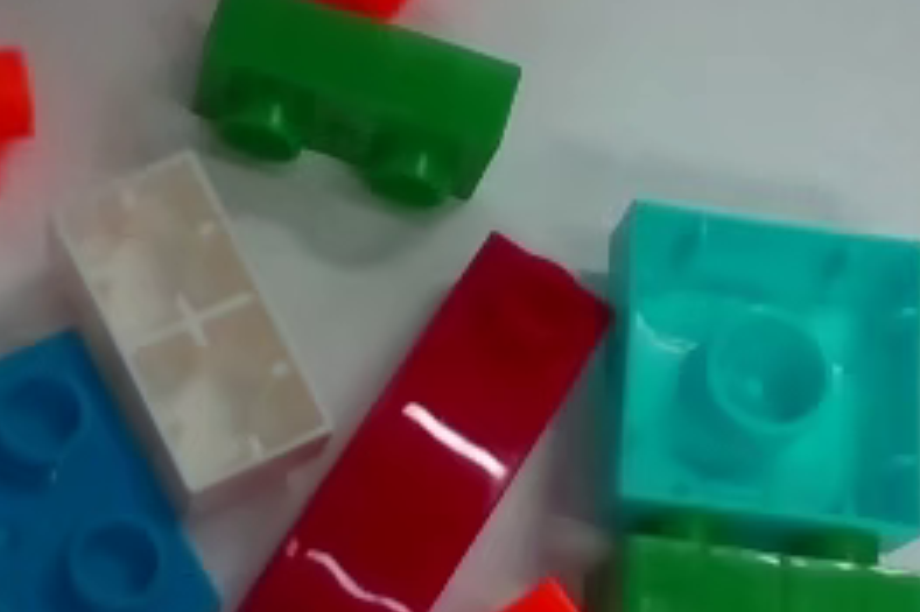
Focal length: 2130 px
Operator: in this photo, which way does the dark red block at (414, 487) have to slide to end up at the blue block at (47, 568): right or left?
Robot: left
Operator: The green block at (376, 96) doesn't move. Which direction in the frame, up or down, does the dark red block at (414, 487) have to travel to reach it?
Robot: up
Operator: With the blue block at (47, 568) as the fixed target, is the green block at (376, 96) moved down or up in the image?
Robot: down
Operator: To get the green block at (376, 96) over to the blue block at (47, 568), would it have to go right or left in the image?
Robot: left
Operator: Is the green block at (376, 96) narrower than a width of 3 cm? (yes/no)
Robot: yes
